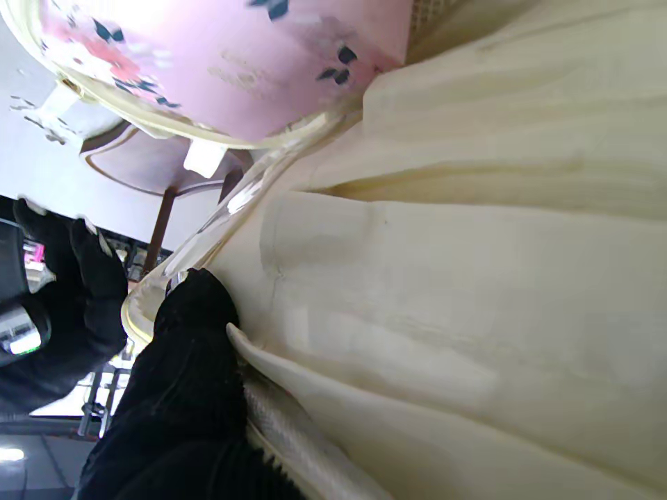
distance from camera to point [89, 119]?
Looks like 34.7 cm.
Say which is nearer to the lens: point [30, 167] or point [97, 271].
Looks like point [97, 271].
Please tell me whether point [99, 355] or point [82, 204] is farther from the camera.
It would be point [82, 204].
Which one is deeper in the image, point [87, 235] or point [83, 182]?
Point [83, 182], it's more distant.
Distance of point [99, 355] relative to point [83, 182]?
Roughly 42.0 cm.
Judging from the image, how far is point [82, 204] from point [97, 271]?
Approximately 48.2 cm.
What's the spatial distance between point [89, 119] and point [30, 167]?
Straight line: 21.5 cm.
